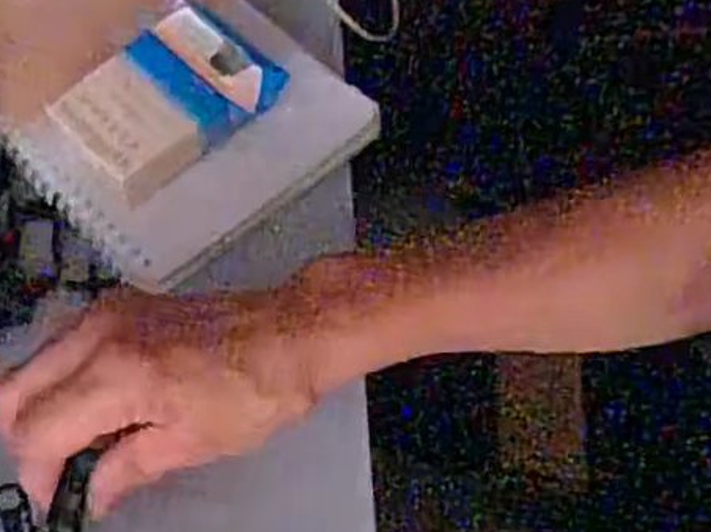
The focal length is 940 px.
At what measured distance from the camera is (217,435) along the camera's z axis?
0.326 metres

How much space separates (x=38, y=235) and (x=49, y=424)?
5.21 inches

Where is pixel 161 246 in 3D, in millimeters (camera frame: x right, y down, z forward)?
(-87, -9, 416)

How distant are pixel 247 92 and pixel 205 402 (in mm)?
174

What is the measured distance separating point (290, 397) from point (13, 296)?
151 mm

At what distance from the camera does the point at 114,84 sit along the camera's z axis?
416mm

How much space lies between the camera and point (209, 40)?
0.442m

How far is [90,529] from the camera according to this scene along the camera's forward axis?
1.167 ft

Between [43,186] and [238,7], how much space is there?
0.466ft

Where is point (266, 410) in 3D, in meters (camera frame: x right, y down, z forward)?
(-0.031, 0.050, 0.325)

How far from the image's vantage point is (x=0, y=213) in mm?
418

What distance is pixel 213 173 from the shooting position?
0.427m

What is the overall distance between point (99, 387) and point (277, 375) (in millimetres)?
62

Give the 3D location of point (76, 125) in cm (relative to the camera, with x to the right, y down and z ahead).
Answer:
(-12.5, -6.3, 41.7)

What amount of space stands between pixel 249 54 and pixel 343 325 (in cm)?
16.3

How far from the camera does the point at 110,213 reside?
417 millimetres

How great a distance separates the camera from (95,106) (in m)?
0.416

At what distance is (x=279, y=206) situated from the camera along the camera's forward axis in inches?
17.08
